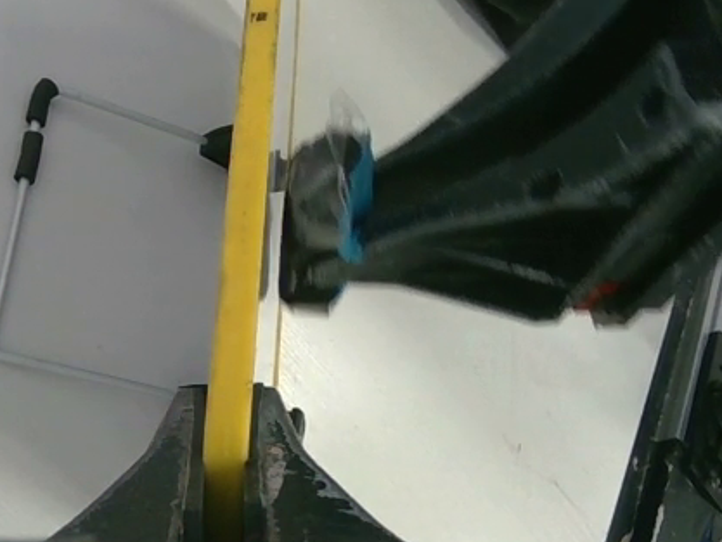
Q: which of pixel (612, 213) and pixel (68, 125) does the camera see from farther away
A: pixel (68, 125)
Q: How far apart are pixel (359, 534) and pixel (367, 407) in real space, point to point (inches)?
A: 15.0 inches
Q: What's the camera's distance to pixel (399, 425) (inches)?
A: 18.6 inches
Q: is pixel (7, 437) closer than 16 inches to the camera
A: yes
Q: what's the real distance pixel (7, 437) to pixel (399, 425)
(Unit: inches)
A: 9.7 inches
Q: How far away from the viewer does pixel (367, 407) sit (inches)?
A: 18.0 inches
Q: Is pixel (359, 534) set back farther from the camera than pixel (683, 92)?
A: no
